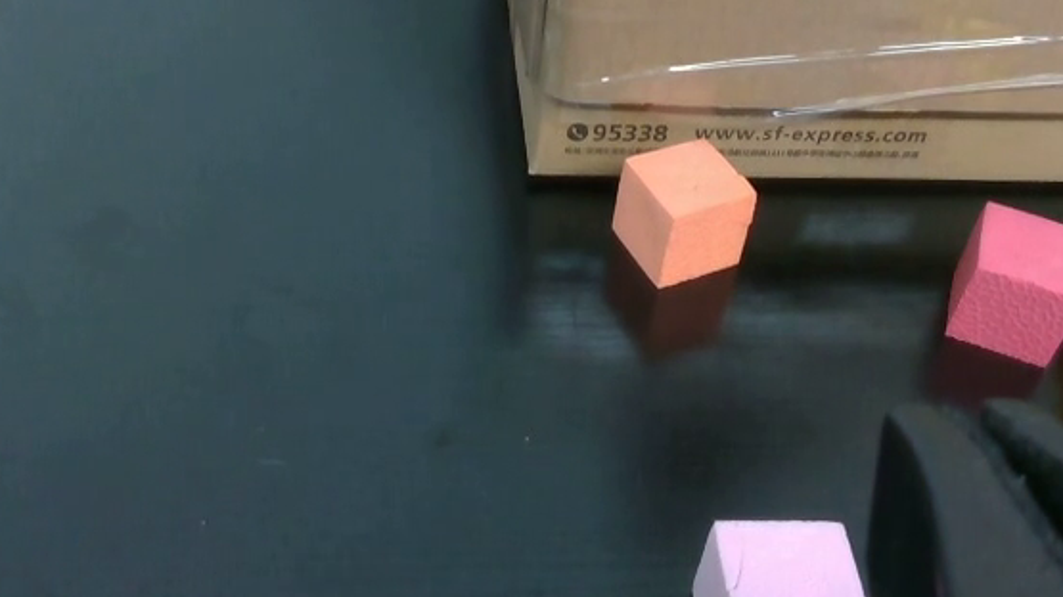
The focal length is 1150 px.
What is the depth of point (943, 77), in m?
0.45
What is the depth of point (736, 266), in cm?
44.2
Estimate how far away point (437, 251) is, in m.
0.43
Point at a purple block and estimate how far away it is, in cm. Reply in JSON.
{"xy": [782, 584], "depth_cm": 30.4}
